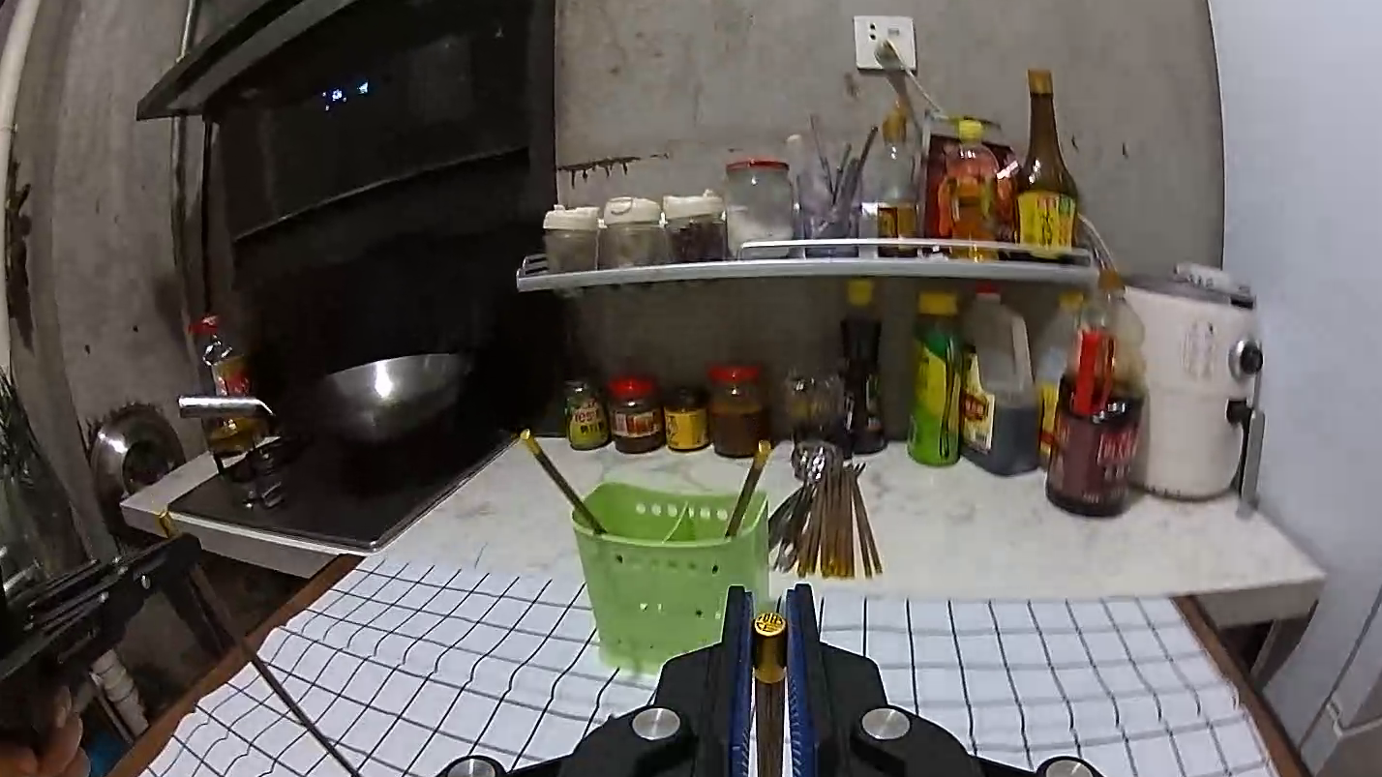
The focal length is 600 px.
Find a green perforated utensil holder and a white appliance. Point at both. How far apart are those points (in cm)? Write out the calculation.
Green perforated utensil holder: at (664, 569), depth ~ 42.1 cm
White appliance: at (1202, 333), depth ~ 59.1 cm
Gap across the image ~ 66.5 cm
Depth gap = 59.1 - 42.1 = 17.0 cm
Total distance = sqrt(gap across the image**2 + depth gap**2) = sqrt(66.5**2 + 17.0**2) = 68.6 cm
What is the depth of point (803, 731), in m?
0.081
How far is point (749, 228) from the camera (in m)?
0.759
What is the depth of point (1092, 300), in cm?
63.0
